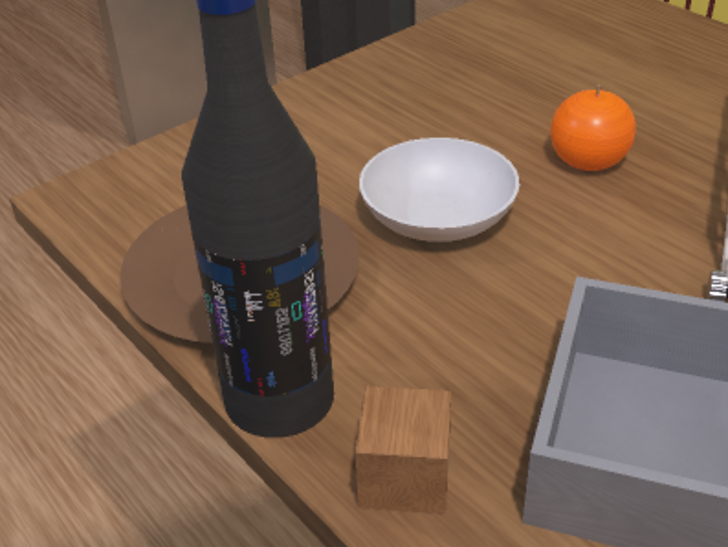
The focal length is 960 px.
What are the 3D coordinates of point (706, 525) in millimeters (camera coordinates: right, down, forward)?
(184, 136, 523)

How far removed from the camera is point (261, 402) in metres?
0.608

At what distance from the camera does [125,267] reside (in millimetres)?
750

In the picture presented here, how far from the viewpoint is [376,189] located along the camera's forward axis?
812 millimetres

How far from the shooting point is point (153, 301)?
2.364ft

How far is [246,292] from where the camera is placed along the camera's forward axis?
549 millimetres

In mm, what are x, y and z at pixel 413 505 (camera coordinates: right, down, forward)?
(29, 139, 577)

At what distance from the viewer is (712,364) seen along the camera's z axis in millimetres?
646

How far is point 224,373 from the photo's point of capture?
0.609 meters

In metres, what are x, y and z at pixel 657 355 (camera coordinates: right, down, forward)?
(0.197, 0.055, 0.656)

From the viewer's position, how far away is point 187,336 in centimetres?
68.6

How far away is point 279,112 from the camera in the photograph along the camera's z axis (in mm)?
511
